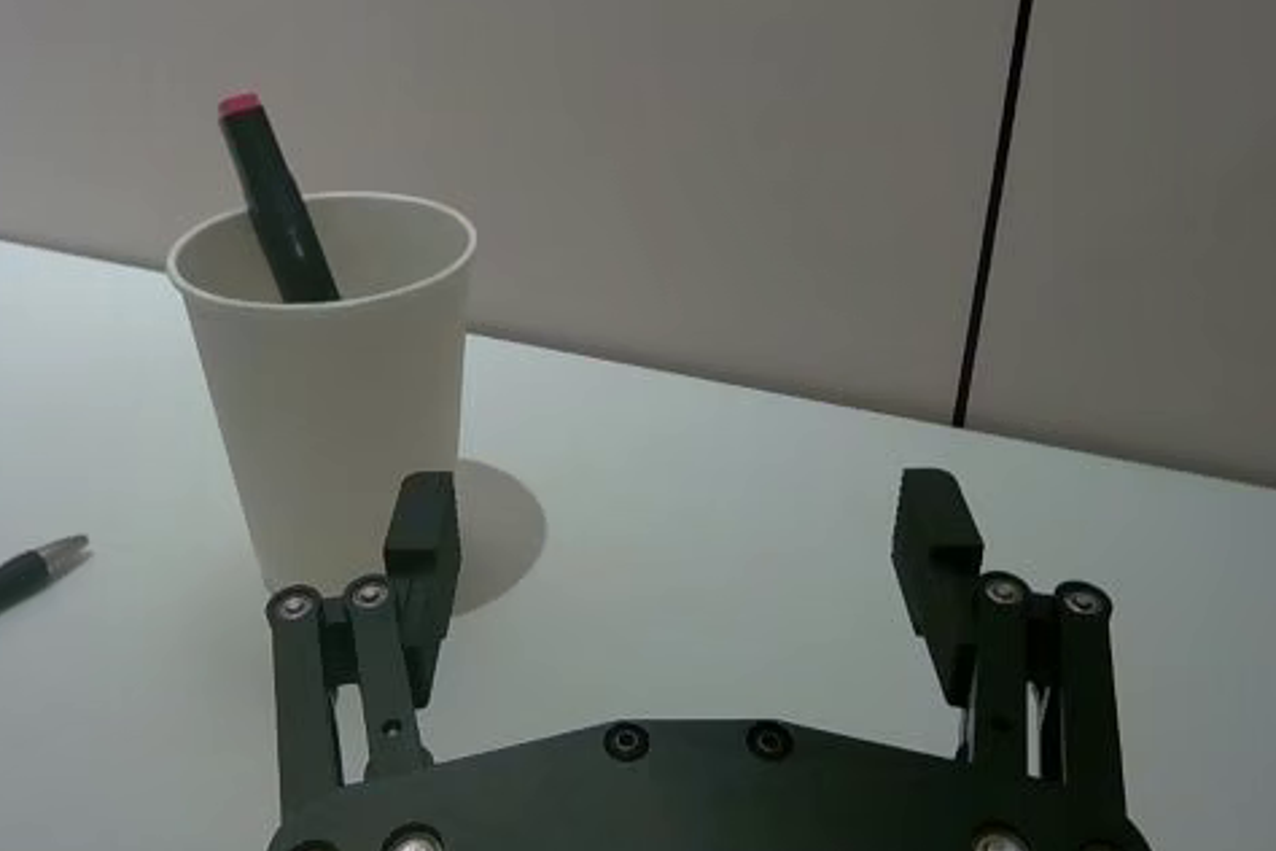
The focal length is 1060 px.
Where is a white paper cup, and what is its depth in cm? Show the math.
Location: (332, 397)
Edge pixels: (219, 421), (461, 346)
Apparent span = sqrt((461 - 219)^2 + (421 - 346)^2) = 253 px
Real span: about 7.0 cm
Distance from the camera = focal length * real span / apparent span = 1060 * 7.0 / 253 = 29.3 cm
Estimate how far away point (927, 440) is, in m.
0.432
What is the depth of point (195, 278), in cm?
31.1
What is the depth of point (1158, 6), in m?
0.359
